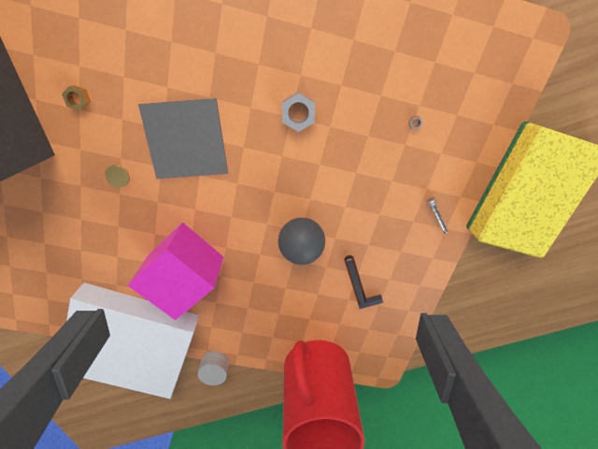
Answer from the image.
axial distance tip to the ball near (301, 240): 18.0 centimeters
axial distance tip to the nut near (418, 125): 21.8 centimeters
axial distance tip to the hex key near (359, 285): 21.3 centimeters
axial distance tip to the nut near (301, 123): 20.7 centimeters
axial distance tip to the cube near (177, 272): 16.6 centimeters
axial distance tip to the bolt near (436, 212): 21.5 centimeters
